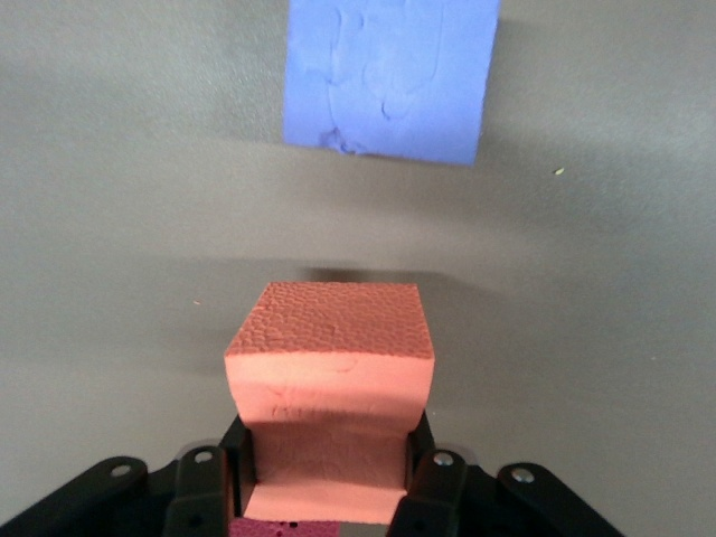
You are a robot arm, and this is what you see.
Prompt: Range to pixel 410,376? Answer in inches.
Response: 4.9 in.

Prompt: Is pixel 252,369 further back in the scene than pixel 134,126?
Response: No.

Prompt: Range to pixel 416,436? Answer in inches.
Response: Maybe 5.1 in.

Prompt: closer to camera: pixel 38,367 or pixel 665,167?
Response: Closer: pixel 665,167

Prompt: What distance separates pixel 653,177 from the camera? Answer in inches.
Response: Depth: 7.6 in.

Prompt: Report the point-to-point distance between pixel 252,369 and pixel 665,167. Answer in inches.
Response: About 7.7 in apart.

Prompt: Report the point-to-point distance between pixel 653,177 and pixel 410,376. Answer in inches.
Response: Approximately 6.1 in.

